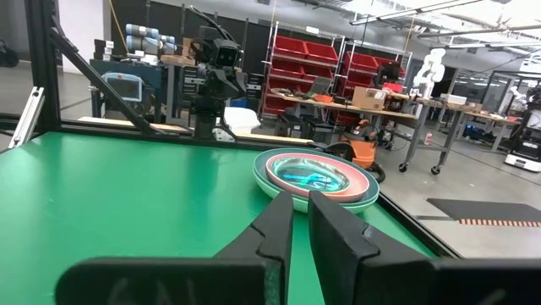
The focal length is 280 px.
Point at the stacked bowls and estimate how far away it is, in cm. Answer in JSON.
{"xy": [300, 196], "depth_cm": 43.9}
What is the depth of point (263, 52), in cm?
401.6
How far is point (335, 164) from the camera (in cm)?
58.9
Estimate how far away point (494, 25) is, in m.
4.697
